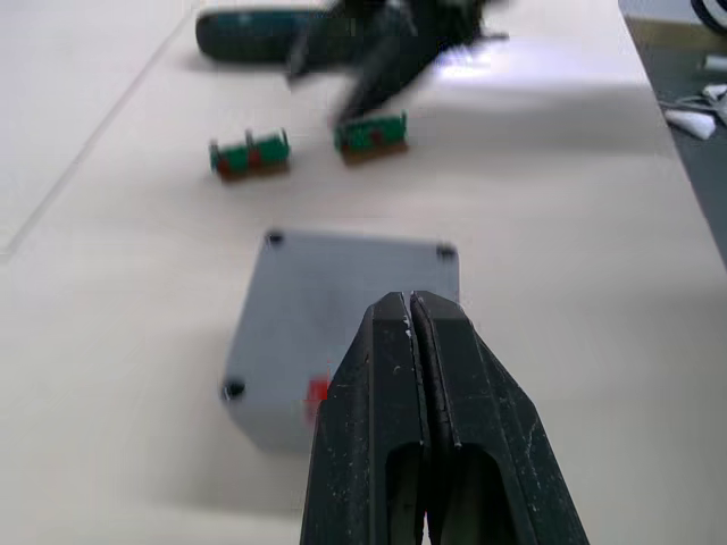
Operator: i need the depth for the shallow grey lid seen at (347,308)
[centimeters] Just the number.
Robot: 16.0
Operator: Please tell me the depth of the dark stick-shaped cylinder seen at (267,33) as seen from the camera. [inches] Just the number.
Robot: 13.6
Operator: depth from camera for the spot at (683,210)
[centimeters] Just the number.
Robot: 27.5
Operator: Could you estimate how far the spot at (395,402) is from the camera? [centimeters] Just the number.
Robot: 6.1
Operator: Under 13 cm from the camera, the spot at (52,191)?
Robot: No.
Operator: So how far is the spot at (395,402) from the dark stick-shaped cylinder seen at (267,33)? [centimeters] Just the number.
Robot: 35.4
